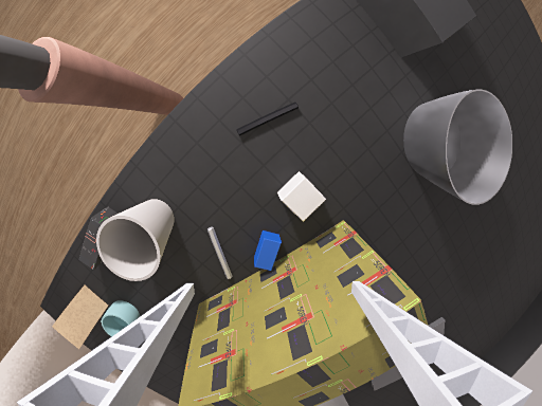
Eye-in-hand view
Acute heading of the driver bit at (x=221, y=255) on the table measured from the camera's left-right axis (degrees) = 75
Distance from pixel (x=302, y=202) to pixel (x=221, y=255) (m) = 0.121
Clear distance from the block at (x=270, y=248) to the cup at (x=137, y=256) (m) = 0.104
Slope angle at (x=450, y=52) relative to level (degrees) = 0
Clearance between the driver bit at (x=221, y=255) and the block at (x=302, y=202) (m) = 0.087
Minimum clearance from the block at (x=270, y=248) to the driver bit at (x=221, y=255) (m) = 0.034
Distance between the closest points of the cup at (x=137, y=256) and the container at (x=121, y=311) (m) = 0.122
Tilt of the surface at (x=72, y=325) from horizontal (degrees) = 74
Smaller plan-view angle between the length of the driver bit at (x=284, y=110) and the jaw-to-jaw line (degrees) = 25
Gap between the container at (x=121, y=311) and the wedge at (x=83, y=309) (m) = 0.006
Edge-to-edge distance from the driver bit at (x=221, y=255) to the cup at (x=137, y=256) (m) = 0.042
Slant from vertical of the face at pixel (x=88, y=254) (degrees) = 90
